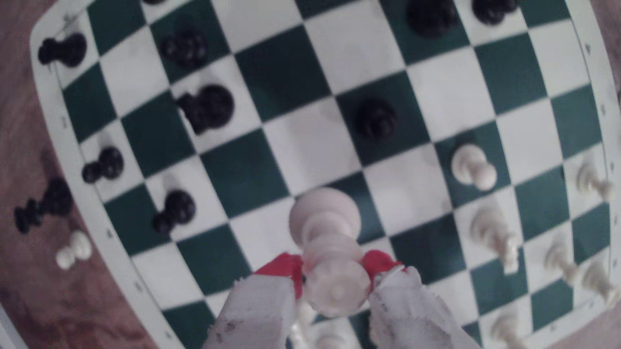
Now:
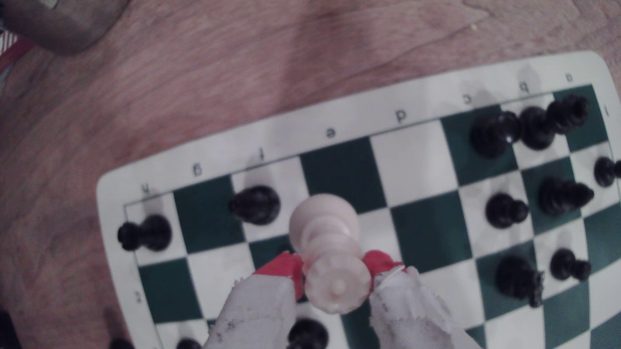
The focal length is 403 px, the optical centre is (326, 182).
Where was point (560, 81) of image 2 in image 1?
out of view
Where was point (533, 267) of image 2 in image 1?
[453, 15]
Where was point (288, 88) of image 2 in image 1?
out of view
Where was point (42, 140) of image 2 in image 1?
out of view
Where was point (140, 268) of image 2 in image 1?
[65, 93]
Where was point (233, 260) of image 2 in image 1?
[140, 51]
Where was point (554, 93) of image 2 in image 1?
out of view
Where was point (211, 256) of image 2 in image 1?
[122, 54]
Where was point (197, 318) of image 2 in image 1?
[113, 122]
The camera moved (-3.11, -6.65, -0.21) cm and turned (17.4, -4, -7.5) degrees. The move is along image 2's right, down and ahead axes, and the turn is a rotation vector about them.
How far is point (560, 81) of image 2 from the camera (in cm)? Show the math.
In image 1: out of view, so can't triangulate
Estimated depth ≈ 19.4 cm
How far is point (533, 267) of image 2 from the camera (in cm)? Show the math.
In image 1: (453, 15)
Lens distortion: too large to triangulate
Estimated depth ≈ 19.0 cm
